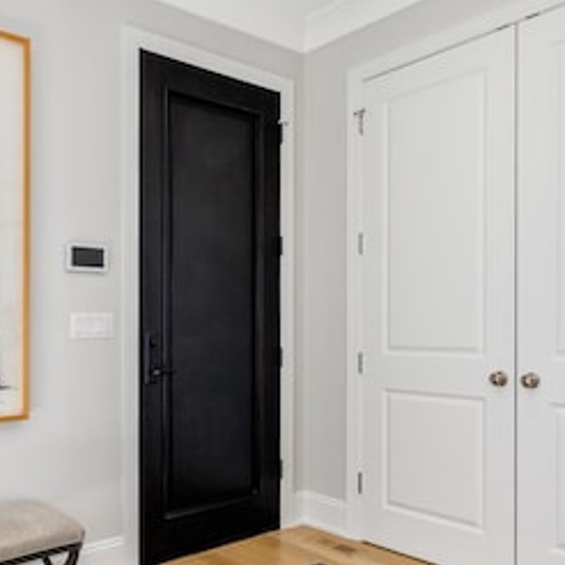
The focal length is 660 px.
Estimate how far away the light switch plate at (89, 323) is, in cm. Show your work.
Edge pixels: (69, 325), (113, 324)
Actual size: about 19.3 cm
Size in the image = sqrt((113 - 69)^2 + (325 - 324)^2) = 44 px
Distance from the camera = focal length * actual size / size in the image = 660 * 19.3 / 44 = 289.5 cm
